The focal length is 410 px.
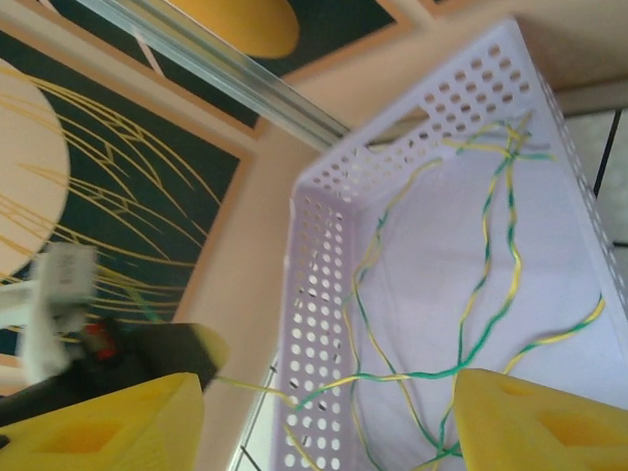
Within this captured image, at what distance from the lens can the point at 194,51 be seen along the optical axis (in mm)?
483

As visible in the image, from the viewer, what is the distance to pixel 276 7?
38.9 cm

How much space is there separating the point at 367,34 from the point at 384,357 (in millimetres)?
290

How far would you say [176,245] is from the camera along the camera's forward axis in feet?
1.685

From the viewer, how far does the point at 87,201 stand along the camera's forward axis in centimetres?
45.9

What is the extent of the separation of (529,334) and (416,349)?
0.309 feet

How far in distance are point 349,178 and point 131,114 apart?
263 millimetres

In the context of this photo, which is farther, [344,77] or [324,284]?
[344,77]

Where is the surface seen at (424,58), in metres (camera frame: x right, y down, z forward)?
(0.101, -0.162, 0.376)

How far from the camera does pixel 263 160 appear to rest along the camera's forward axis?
560 millimetres

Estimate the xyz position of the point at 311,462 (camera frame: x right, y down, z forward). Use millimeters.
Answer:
(-2, 179, 319)

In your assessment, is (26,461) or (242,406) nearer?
(26,461)

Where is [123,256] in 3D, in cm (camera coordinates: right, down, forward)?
(-22.5, 2.5, 48.3)

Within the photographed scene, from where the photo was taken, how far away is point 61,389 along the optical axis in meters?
0.197

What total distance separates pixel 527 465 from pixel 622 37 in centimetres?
32.4

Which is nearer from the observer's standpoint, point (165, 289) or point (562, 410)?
point (562, 410)

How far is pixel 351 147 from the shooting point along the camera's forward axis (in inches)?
15.85

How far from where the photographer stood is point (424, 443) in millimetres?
302

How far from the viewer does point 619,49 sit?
282 mm

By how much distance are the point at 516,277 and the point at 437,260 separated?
7.6cm

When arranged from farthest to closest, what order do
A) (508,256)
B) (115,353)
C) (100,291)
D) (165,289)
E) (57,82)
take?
(165,289) > (100,291) > (57,82) > (508,256) > (115,353)

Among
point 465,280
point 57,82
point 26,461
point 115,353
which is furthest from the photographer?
point 57,82

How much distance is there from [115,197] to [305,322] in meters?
0.269
